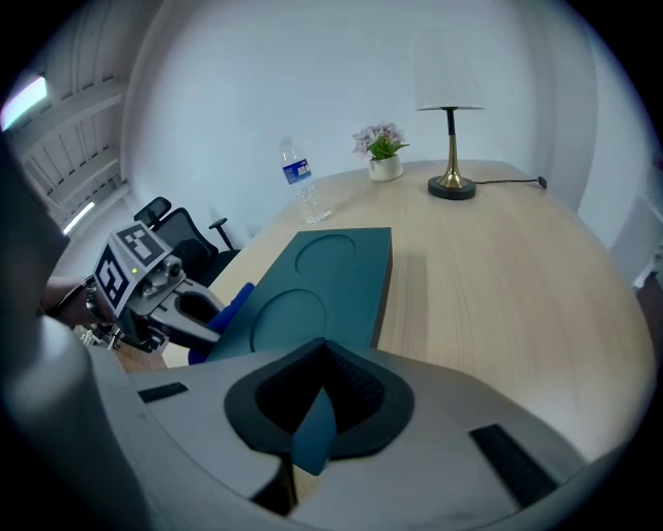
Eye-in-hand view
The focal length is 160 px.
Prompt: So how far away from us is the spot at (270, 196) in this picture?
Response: 1053 mm

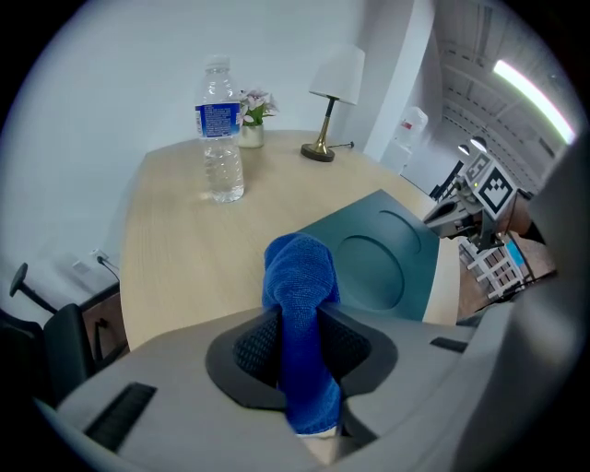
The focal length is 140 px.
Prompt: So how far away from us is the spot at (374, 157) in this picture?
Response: 1170 mm

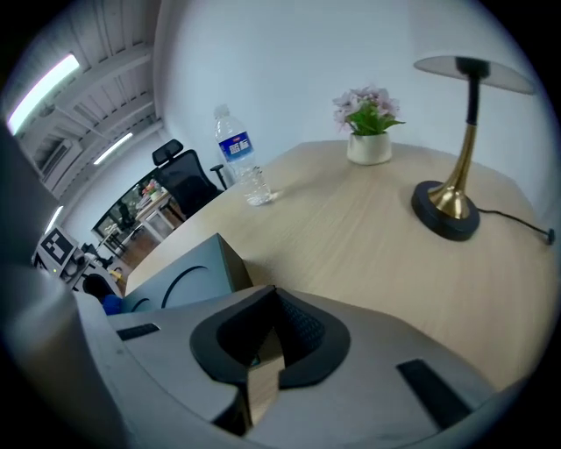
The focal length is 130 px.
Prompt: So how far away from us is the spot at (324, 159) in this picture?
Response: 408 mm

